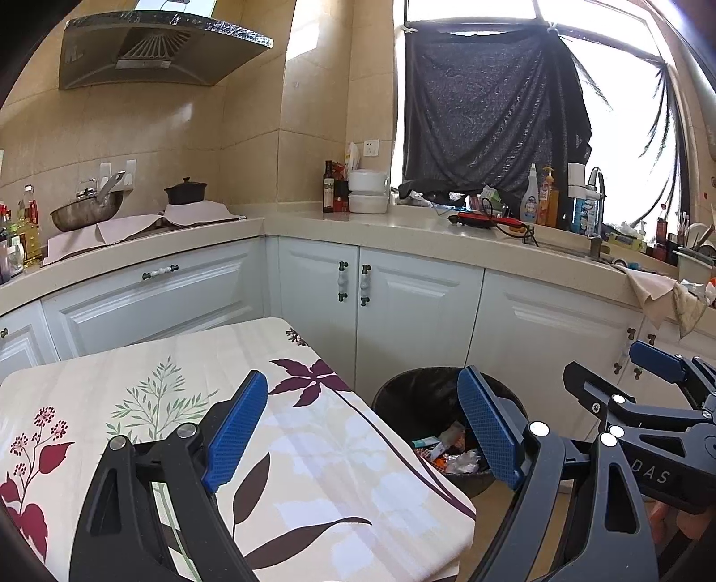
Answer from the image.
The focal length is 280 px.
The real-world distance between the floral cloth at (178, 403) and point (327, 264) is approximately 0.605 metres.
The floral cloth at (178, 403) is at a depth of 0.294 metres.
The photo places point (463, 523) at a depth of 0.175 metres.
In camera coordinates, point (327, 264) has a depth of 0.826 metres.
Point (285, 174) sits 1.017 metres from the camera.
For point (316, 466) versus point (297, 200), the deeper object is point (297, 200).
Point (411, 403) is at a depth of 0.522 metres.
